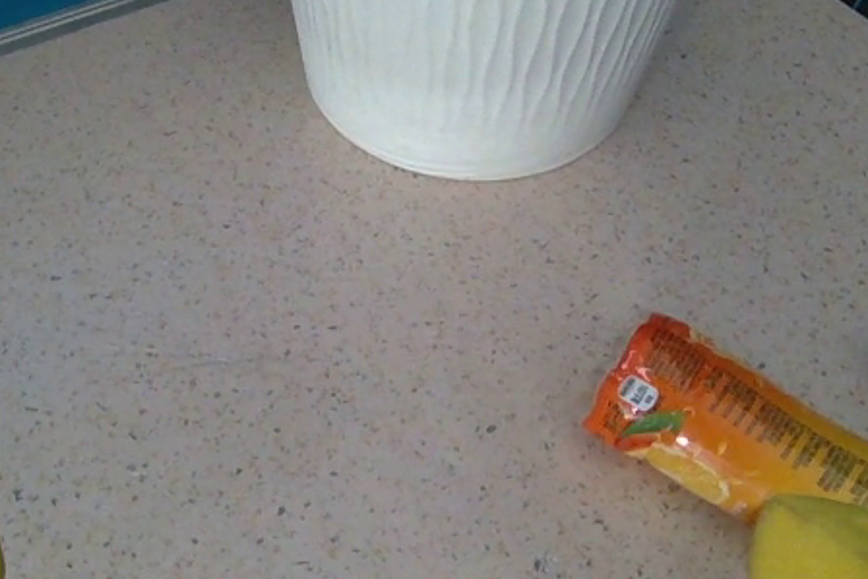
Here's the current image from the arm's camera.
Q1. If something struck the orange-labelled bottle at x=746, y=432 on its right as seen in the photo, would the orange-labelled bottle at x=746, y=432 move toward the edge or the middle of the frame?
A: the middle
B: the edge
A1. A: the middle

Q2. Would the orange-labelled bottle at x=746, y=432 be right of centre in a horizontally flipped copy of this image?
A: yes
B: no
A2. B: no

